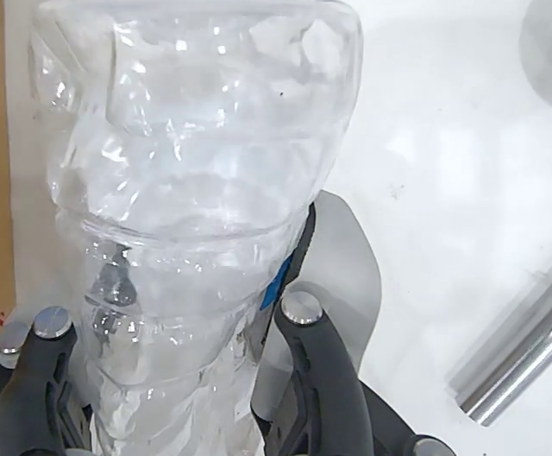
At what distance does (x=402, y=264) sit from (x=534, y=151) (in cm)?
6.7

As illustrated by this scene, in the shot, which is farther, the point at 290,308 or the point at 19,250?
the point at 19,250

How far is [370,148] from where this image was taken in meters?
0.181

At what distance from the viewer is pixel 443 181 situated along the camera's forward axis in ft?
0.589

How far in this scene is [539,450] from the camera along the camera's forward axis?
7.75 inches

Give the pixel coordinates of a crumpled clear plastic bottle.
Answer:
[194,114]

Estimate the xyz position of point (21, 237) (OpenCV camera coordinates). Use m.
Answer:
(-0.143, 0.007, 0.207)

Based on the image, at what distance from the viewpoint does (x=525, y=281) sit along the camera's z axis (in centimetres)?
18.2

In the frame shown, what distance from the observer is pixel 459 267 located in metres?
0.186

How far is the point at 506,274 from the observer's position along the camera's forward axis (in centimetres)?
18.3

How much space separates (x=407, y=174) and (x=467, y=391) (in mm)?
99

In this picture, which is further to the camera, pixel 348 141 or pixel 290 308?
pixel 348 141

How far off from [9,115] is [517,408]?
0.282 m

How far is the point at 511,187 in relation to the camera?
17.6cm

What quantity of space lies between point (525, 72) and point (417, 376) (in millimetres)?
134

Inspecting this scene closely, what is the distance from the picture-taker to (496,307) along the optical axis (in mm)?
187

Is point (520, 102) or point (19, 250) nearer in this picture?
point (520, 102)

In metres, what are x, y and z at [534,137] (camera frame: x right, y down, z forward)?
(0.096, -0.034, 0.171)
